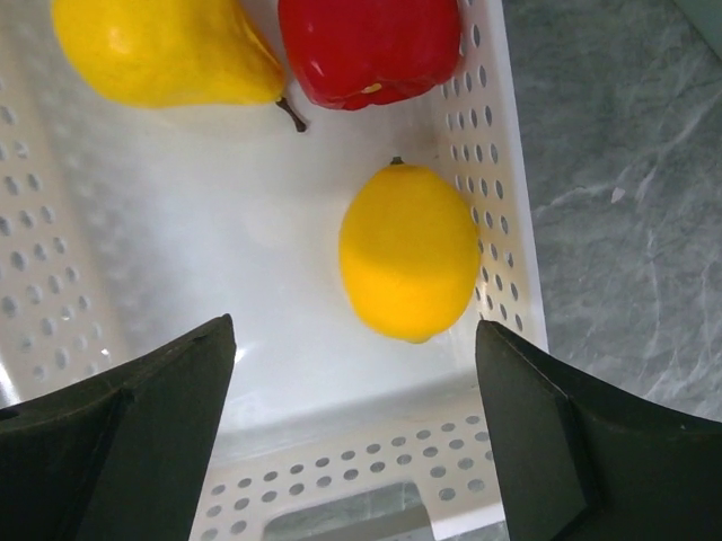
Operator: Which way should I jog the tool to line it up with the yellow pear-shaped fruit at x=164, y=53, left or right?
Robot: Left.
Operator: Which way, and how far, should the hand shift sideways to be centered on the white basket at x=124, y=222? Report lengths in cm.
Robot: Left by 12.2 cm.
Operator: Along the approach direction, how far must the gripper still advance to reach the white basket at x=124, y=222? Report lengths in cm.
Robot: 9.6 cm.
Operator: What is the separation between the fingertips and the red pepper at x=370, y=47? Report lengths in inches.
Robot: 4.1 in.
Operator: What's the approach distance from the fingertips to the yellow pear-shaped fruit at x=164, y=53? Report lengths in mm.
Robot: 95 mm.
